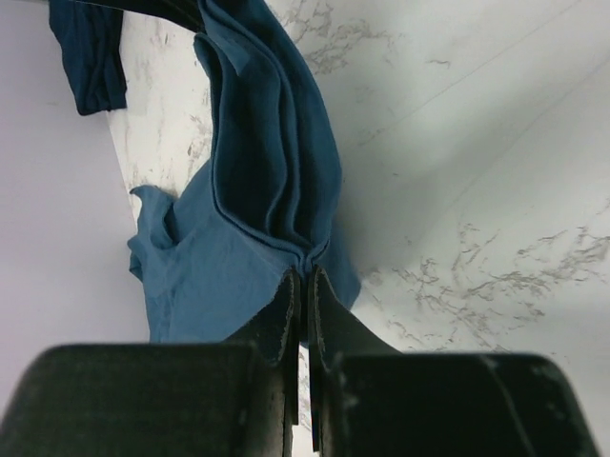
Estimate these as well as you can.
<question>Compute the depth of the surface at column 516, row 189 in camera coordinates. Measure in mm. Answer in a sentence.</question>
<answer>Measured from the camera, the surface at column 516, row 189 is 165mm away.</answer>
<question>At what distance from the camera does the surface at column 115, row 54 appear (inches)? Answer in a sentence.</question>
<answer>The estimated depth of the surface at column 115, row 54 from the camera is 22.0in.</answer>
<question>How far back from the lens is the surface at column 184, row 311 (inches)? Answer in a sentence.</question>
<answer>Looking through the camera, the surface at column 184, row 311 is about 18.5in away.</answer>
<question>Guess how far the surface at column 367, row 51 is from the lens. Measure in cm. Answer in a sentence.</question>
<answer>The surface at column 367, row 51 sits 21.2cm from the camera.</answer>
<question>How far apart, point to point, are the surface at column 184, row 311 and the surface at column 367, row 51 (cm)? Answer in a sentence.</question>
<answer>The real-world distance between the surface at column 184, row 311 and the surface at column 367, row 51 is approximately 38.2cm.</answer>
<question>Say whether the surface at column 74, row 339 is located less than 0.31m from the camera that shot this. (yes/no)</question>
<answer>no</answer>
